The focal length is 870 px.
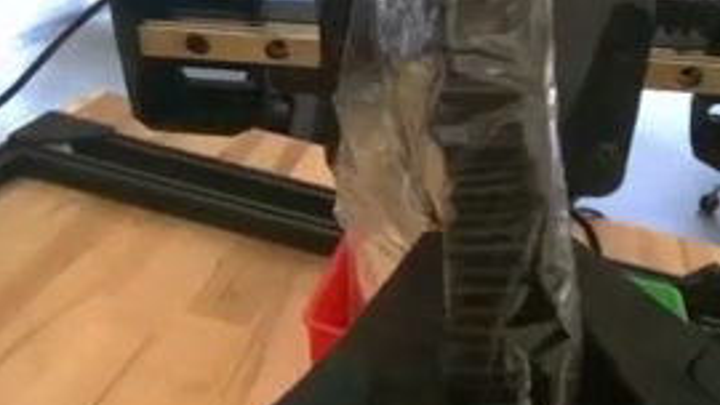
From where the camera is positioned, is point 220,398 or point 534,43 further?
point 220,398

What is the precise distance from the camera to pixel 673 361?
7.1cm

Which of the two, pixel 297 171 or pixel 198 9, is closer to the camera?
pixel 198 9

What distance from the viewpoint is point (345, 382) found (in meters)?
0.07

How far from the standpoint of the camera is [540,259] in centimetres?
8.1

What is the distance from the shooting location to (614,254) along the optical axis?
72.7 centimetres

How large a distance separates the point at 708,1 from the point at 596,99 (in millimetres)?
42

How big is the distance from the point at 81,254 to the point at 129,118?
8.54 inches

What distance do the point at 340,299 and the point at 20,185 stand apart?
0.978ft

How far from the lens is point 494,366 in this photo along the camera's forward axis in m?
0.08

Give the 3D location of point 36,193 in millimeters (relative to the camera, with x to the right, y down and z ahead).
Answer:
(-243, -8, 674)

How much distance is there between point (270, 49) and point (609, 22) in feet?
0.28

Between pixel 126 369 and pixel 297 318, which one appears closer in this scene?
pixel 126 369

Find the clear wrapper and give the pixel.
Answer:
(489, 262)

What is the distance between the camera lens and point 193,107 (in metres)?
0.24

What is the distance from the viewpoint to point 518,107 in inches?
3.17

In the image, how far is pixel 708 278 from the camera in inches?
24.06

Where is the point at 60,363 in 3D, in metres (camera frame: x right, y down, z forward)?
(-0.168, 0.090, 0.512)
